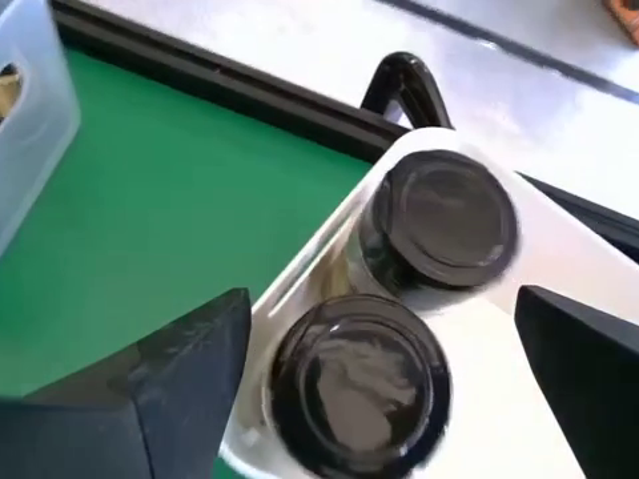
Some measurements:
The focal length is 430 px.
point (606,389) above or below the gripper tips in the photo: below
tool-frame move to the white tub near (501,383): right: 7.3 centimetres / down: 9.6 centimetres / forward: 9.0 centimetres
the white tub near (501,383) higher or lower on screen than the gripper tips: lower
